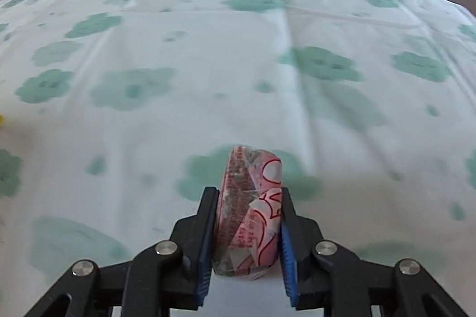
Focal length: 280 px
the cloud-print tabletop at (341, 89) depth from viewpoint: 19.5 centimetres
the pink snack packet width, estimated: 2.3 centimetres
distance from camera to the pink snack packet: 9.3 centimetres
